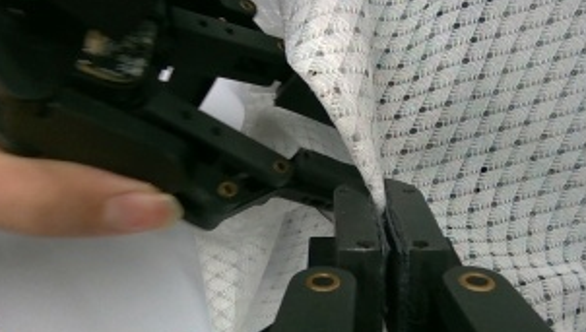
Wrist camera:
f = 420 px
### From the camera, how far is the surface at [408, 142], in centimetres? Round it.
14 cm

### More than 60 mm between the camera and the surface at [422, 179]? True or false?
True

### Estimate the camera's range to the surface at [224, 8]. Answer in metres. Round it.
0.17 m

